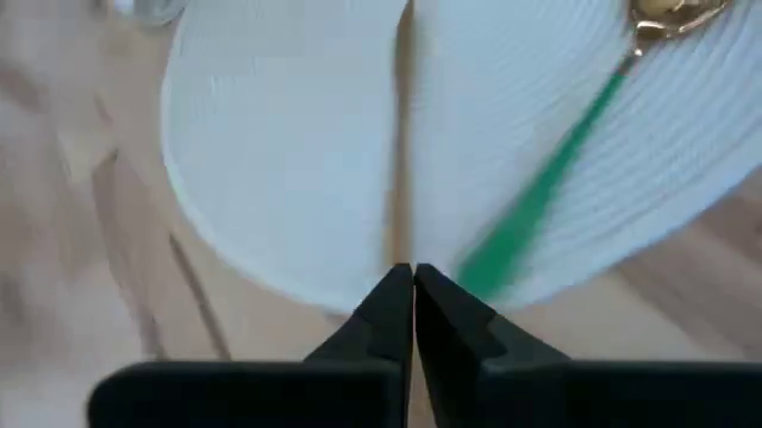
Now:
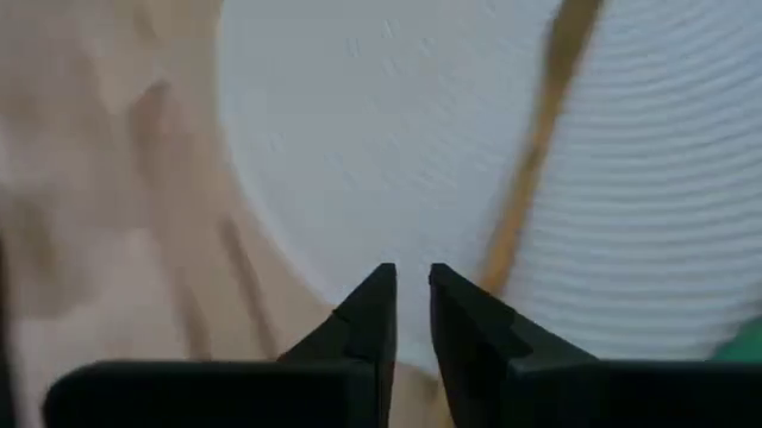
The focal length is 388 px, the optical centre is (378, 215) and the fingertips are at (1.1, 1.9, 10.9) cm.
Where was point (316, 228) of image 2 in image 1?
[242, 225]
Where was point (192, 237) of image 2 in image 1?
[146, 260]
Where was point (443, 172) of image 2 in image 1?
[336, 167]
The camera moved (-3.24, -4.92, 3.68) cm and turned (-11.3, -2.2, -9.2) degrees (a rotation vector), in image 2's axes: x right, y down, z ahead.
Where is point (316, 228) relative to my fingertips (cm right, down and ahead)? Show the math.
Match in image 1: (242, 225)
Lens distortion: small
With the camera's turn undone = (242, 225) rotated by (11.3, 2.2, 9.2) degrees = (262, 127)
Shift in y = 127 - 228 = -101 px
Pixels from centre = 127 - 215 = -88 px
Depth = (focal length * move down - pixels from centre * move ahead) / shift = (388 * (-4.92) - (-88) * 3.68) / (-101) = (-1908.96 - (-323.84)) / (-101) = -1585.12 / (-101) = 15.7 cm
Right of the camera = (x - centre x) * depth / focal length = (316 - 378) * 15.7 / 388 = -2.5 cm
Down from the camera = (y - centre y) * depth / focal length = (228 - 215) * 15.7 / 388 = 0.5 cm
From the fingertips = (right, down, depth) - fingertips = (-2.5, 0.5, 15.7) - (1.1, 1.9, 10.9) = (-3.6, -1.4, 4.8) cm
Between the fingers? no
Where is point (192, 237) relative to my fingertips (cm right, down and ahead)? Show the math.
Match in image 1: (146, 260)
Lens distortion: small
With the camera's turn undone = (146, 260) rotated by (11.3, 2.2, 9.2) degrees = (166, 147)
Shift in y = 147 - 237 = -90 px
Pixels from centre = 147 - 215 = -68 px
Depth = (focal length * move down - pixels from centre * move ahead) / shift = (388 * (-4.92) - (-68) * 3.68) / (-90) = (-1908.96 - (-250.24)) / (-90) = -1658.72 / (-90) = 18.4 cm
Right of the camera = (x - centre x) * depth / focal length = (192 - 378) * 18.4 / 388 = -8.8 cm
Down from the camera = (y - centre y) * depth / focal length = (237 - 215) * 18.4 / 388 = 1.0 cm
From the fingertips = (right, down, depth) - fingertips = (-8.8, 1.0, 18.4) - (1.1, 1.9, 10.9) = (-9.9, -0.9, 7.5) cm
Between the fingers? no
